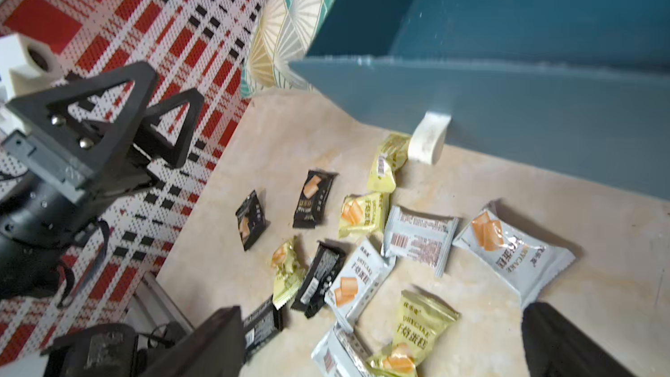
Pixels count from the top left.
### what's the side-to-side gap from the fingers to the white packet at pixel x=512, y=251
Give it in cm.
11.0 cm right.

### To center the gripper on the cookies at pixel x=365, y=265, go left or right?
Left, as far as I can tell.

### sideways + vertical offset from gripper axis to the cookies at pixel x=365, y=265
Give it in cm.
It's 1.7 cm left and 15.8 cm down in the gripper's frame.

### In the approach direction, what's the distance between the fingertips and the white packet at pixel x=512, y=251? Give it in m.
The white packet at pixel x=512, y=251: 0.132 m.

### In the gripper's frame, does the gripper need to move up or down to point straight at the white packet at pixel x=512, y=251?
Move the gripper down.

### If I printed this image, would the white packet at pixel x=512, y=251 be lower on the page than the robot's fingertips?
No.

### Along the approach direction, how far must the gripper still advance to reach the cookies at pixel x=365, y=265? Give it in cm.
18.4 cm in the pointing direction.

